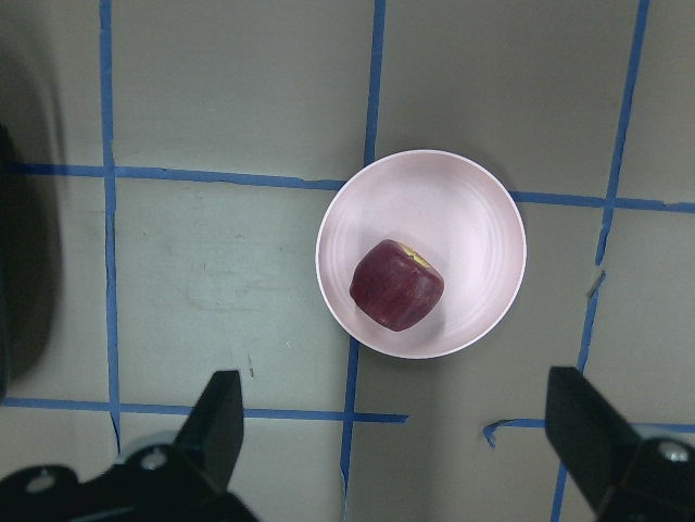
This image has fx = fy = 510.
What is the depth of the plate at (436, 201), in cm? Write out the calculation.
Physical size ~ 19.6 cm
Edge pixels: (345, 329), (496, 179)
Size in the image = sqrt((496 - 345)**2 + (329 - 179)**2) = 213 px
Depth = focal length * physical size / size in the image = 510 * 19.6 / 213 = 46.9 cm
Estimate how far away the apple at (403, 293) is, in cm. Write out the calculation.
Physical size ~ 7.2 cm
Edge pixels: (363, 259), (426, 313)
Size in the image = sqrt((426 - 363)**2 + (313 - 259)**2) = 83 px
Depth = focal length * physical size / size in the image = 510 * 7.2 / 83 = 44.2 cm
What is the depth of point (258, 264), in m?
0.492
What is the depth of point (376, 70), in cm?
46.1
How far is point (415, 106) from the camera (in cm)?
46.9
